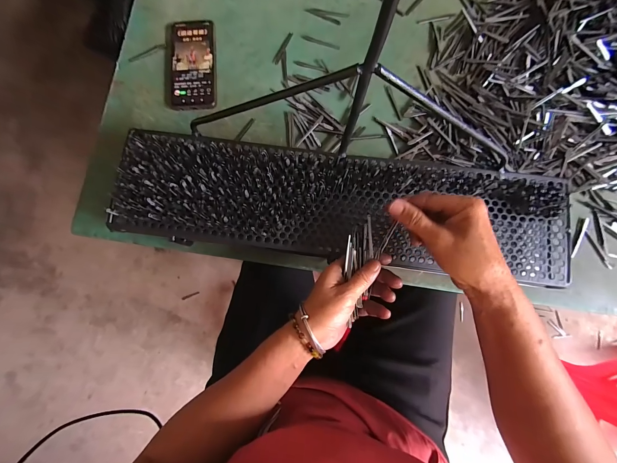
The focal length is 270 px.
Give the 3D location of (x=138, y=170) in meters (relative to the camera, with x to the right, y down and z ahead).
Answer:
(-0.223, -0.080, 0.349)

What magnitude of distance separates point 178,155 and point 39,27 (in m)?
1.428

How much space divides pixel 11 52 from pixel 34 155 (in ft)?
1.437

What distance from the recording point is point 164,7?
0.479 m

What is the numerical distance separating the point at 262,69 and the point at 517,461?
0.631m

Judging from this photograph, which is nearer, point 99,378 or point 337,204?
point 337,204

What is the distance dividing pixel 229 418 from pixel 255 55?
1.757ft

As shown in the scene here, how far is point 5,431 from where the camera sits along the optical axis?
97.9cm

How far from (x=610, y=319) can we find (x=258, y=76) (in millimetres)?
1436

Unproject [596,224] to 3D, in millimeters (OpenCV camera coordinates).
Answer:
(449, -11, 420)

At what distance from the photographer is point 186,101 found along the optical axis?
1.458ft

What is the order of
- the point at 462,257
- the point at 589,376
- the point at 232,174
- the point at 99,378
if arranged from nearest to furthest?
the point at 462,257 < the point at 232,174 < the point at 589,376 < the point at 99,378

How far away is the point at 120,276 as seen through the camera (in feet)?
3.380

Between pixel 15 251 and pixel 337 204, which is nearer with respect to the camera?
pixel 337 204

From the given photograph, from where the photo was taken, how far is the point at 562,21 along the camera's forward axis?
43.3 centimetres

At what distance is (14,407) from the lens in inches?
38.57

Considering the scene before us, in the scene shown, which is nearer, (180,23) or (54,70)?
(180,23)

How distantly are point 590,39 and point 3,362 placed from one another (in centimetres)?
189.8

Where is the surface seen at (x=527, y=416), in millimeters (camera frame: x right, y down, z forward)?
(211, 178, 259)

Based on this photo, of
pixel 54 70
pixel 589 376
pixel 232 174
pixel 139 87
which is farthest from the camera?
pixel 54 70

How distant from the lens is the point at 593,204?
0.423 m

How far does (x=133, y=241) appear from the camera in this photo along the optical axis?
1.357 ft

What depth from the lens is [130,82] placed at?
45.4 cm
